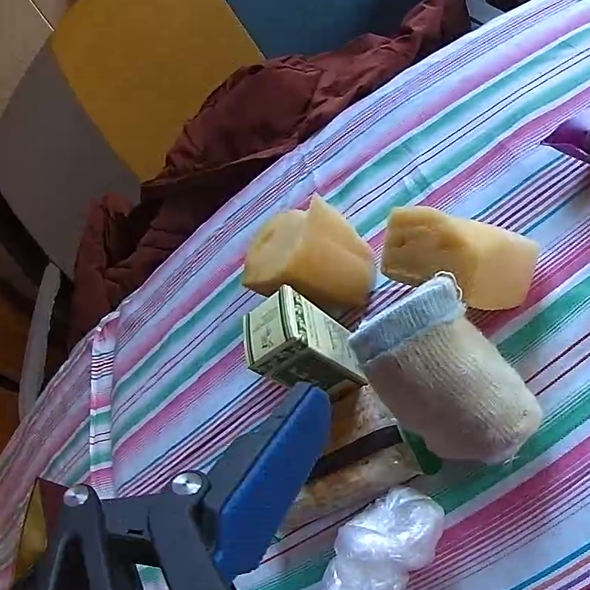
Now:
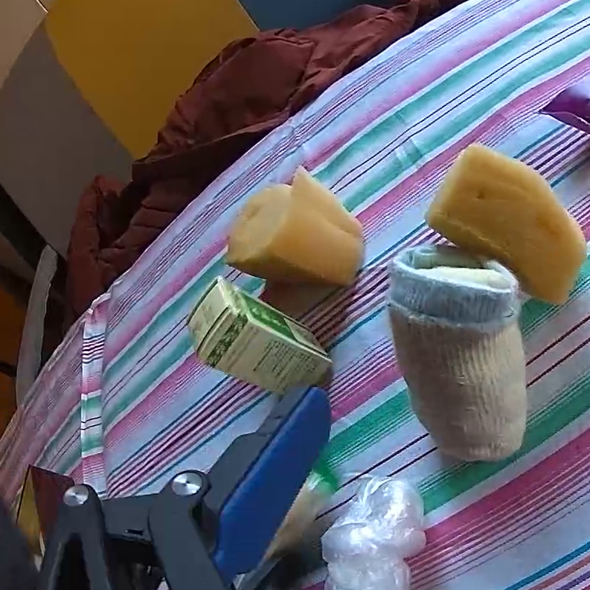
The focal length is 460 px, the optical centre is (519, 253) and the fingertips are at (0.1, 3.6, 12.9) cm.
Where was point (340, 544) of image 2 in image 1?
[354, 544]
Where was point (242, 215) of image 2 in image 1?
[256, 239]
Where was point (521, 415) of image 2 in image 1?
[526, 423]
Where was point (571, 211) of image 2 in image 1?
[567, 238]
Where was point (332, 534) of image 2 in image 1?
[342, 535]
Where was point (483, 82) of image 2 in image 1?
[487, 113]
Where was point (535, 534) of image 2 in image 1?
[540, 535]
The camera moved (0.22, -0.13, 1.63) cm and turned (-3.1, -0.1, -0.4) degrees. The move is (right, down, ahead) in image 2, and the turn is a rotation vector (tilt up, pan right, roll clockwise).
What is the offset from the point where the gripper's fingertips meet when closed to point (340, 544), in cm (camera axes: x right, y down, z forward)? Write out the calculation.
In image 1: (354, 544)
Lens distortion: large, but it mostly cancels out here
With the camera's turn undone = (354, 544) rotated by (3.1, 0.1, 0.4) degrees = (358, 509)
Parallax in y = 509 - 544 = -35 px
Pixels from centre = 509 - 253 = 256 px
Depth = (focal length × move down - pixels from centre × move ahead) / parallax = (460 × (-0.13) - 256 × 1.63) / (-35) = (-59.8 - 417.28) / (-35) = -477.08 / (-35) = 13.6 cm
Right of the camera ≈ -6.7 cm
Down from the camera ≈ 10.8 cm
From the fingertips = (right, down, depth) - fingertips = (-6.7, 10.8, 13.6) - (0.1, 3.6, 12.9) = (-6.8, 7.2, 0.7) cm
Between the fingers? no
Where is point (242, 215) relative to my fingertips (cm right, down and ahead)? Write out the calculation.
In image 1: (256, 239)
Lens distortion: too large to triangulate
Depth by eye ≈ 25.0 cm
Right of the camera ≈ -17.4 cm
Down from the camera ≈ -2.4 cm
From the fingertips = (right, down, depth) - fingertips = (-17.4, -2.4, 25.0) - (0.1, 3.6, 12.9) = (-17.5, -6.0, 12.1) cm
Between the fingers? no
